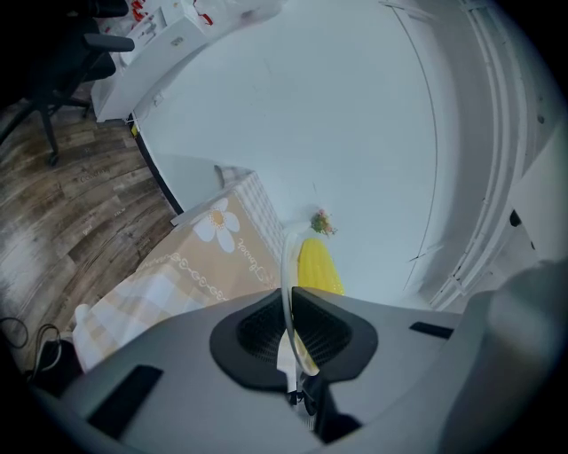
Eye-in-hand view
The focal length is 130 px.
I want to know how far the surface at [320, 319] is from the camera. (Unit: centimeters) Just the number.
7.2
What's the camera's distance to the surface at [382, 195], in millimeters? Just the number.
851
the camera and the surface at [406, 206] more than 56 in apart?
no
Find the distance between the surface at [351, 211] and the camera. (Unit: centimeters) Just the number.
92.1
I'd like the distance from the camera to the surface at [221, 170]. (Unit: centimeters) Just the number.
73.9
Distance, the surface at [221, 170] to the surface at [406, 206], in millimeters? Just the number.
1419
